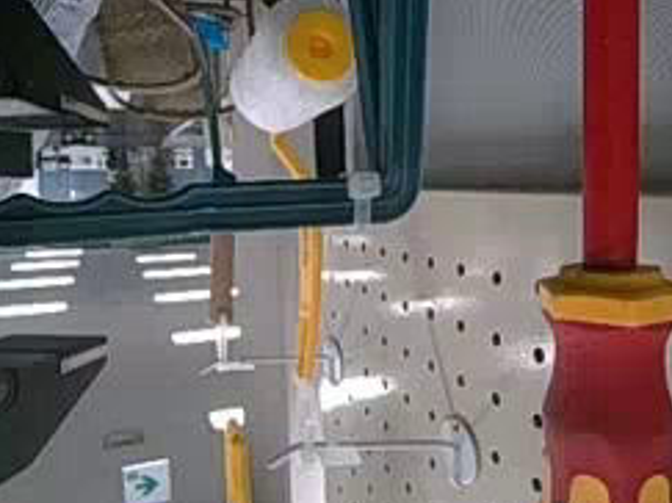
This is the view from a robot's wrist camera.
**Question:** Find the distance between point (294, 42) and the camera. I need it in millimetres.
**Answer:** 215

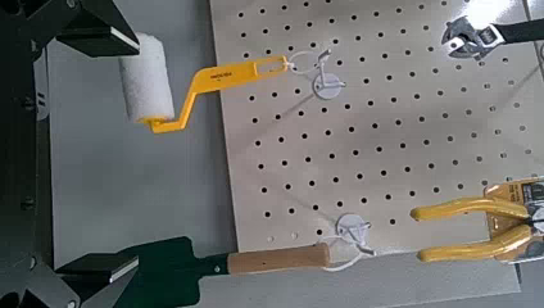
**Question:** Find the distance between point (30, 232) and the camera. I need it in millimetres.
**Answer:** 68

